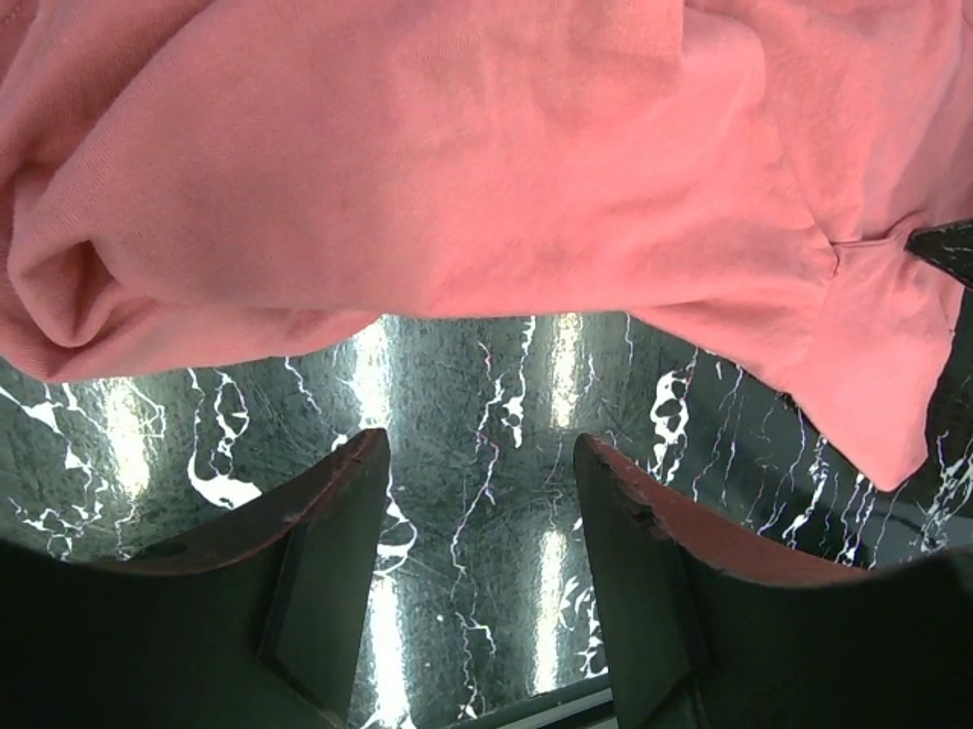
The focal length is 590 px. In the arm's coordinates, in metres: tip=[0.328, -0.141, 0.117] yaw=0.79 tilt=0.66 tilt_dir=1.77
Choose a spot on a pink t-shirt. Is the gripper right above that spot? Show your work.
Pink t-shirt: pixel (240, 181)
Going straight down, the gripper lands at: (380, 338)
Gap right in the image ≈ -0.047 m
Gap up in the image ≈ 0.062 m
Image right, in the arm's axes = (cos(yaw), sin(yaw)) = (cos(0.79), sin(0.79)) = (0.704, 0.710)
Image up, in the arm's axes = (-sin(yaw), cos(yaw)) = (-0.710, 0.704)
Move = gap right × image right + gap up × image up = -0.047 × (0.704, 0.710) + 0.062 × (-0.710, 0.704) = (-0.077, 0.010) m
Goal = tip + move = (0.328, -0.141) + (-0.077, 0.010) = (0.251, -0.131) m
Length of the move = √((-0.077)² + 0.010²) = 0.078 m
Lined up (within 0.02 m)? 0.078 ≥ 0.02, so no
